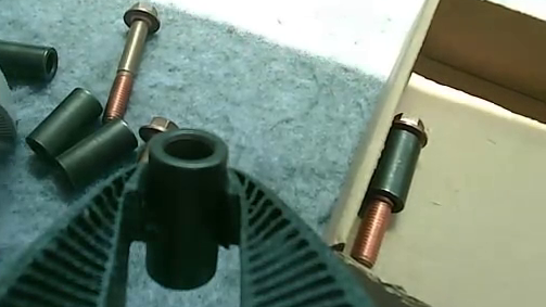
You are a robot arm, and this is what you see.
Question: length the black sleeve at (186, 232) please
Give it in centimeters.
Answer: My estimate is 3.9 cm.

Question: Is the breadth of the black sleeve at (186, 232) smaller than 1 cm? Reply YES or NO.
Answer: NO.

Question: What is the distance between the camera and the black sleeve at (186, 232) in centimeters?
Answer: I'd say 11.6 cm.

